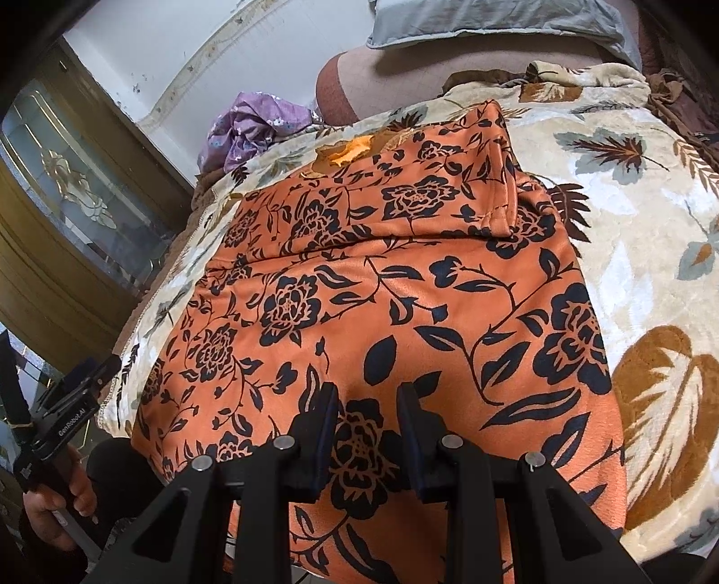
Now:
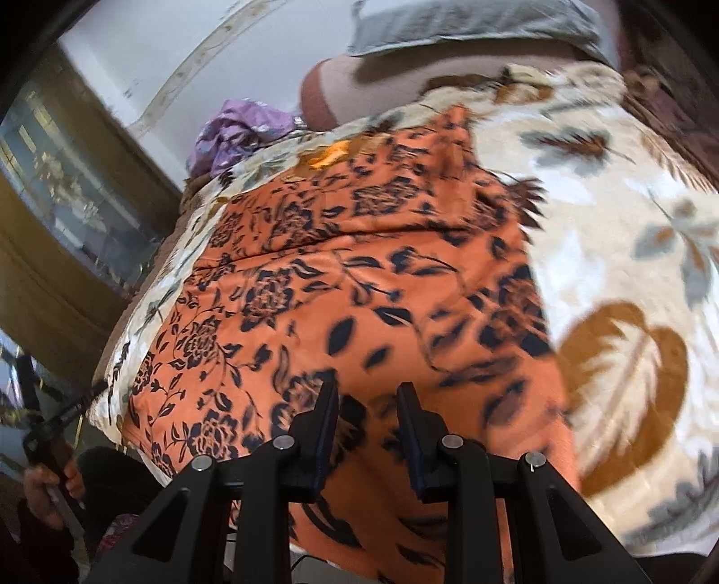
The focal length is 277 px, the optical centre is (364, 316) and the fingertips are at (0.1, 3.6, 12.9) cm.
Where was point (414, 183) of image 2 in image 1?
[450, 183]
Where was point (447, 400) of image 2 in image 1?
[502, 436]
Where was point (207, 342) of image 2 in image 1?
[222, 353]
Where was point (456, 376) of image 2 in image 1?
[511, 409]
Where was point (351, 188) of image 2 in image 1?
[379, 187]
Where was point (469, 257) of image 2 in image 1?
[518, 271]
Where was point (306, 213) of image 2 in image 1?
[330, 213]
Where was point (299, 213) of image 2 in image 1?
[322, 212]
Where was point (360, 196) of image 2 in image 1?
[390, 196]
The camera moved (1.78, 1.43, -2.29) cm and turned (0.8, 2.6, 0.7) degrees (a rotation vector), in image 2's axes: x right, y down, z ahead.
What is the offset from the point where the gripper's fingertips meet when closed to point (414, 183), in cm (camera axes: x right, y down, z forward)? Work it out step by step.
In image 1: (450, 183)
Lens distortion: too large to triangulate
Depth ≈ 26.7 cm
Right of the camera ≈ 5.4 cm
Down from the camera ≈ -14.2 cm
Offset = (right, down, depth) - fingertips = (5.4, -14.2, 26.7) - (0.1, 3.6, 12.9) = (5.3, -17.8, 13.8) cm
Between the fingers? no
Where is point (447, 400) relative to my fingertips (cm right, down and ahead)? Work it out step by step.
In image 1: (502, 436)
Lens distortion: too large to triangulate
Depth ≈ 13.8 cm
Right of the camera ≈ 4.5 cm
Down from the camera ≈ 4.5 cm
Offset = (right, down, depth) - fingertips = (4.5, 4.5, 13.8) - (0.1, 3.6, 12.9) = (4.4, 0.9, 0.9) cm
Between the fingers? maybe
